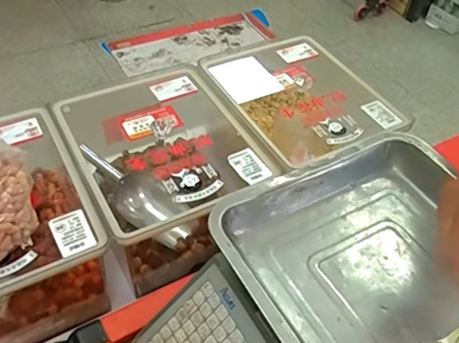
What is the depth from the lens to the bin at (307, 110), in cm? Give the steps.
Opposite edges: (201, 65), (413, 122)
Physical size parallel to the image plane ≈ 39.2 cm
Size in pixels = √((413 - 201)² + (122 - 65)²) = 220 px
Focal length ≈ 460 px
Distance = focal length · physical size / size in pixels = 460 · 39.2 / 220 = 82.0 cm
